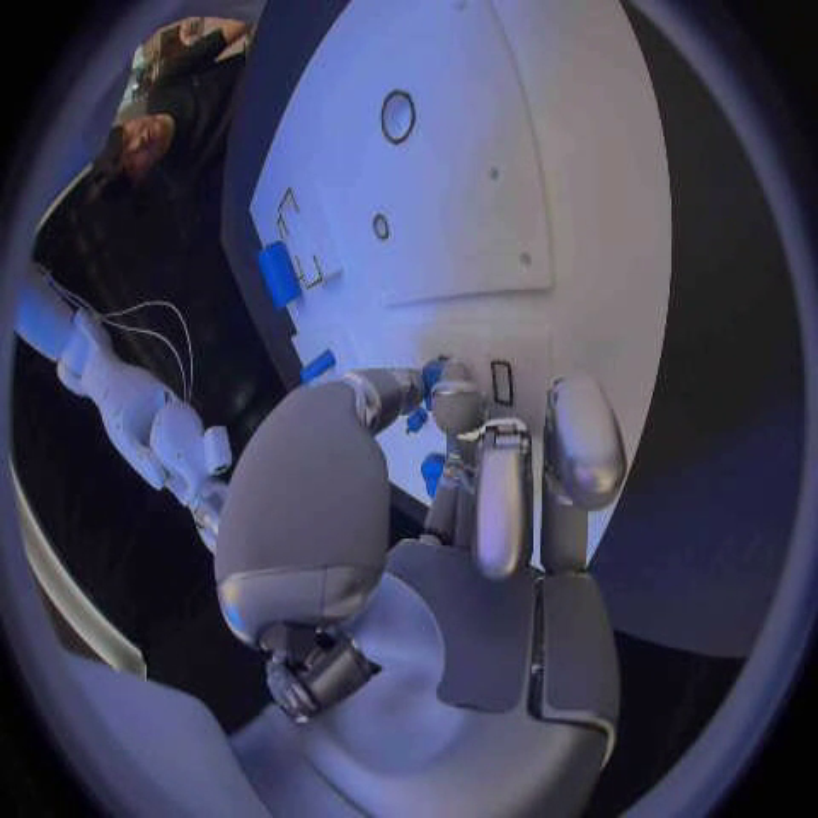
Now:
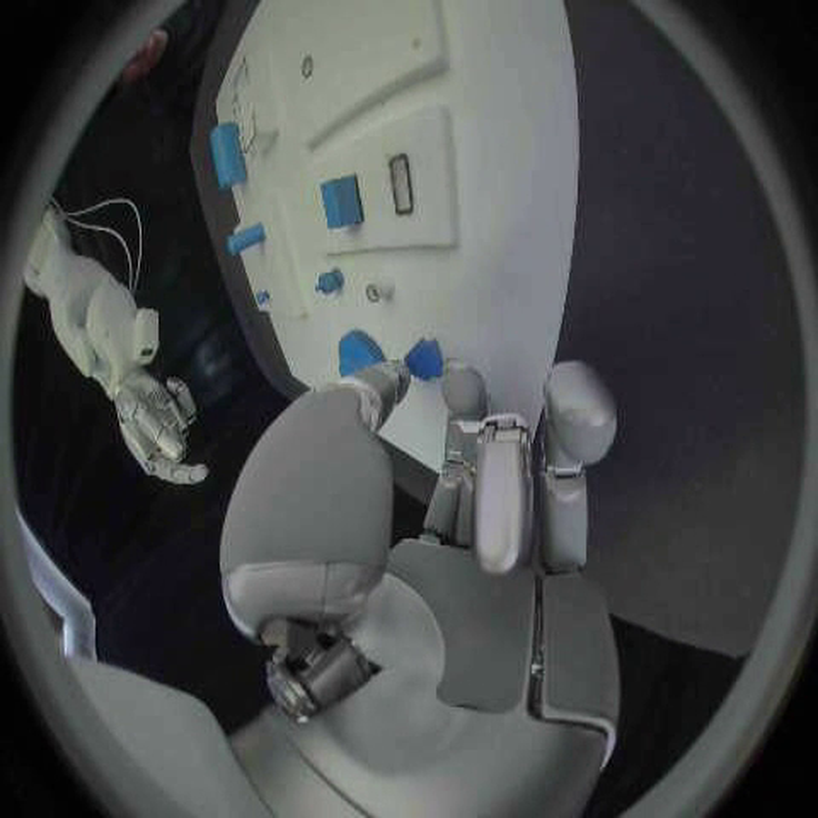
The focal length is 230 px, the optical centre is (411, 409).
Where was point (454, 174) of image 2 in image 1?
[550, 378]
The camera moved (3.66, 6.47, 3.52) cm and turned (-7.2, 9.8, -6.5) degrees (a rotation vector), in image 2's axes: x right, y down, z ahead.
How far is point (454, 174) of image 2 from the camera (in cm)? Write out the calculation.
Match in image 1: (550, 378)
Lens distortion: too large to triangulate
Estimated depth ≈ 8.2 cm
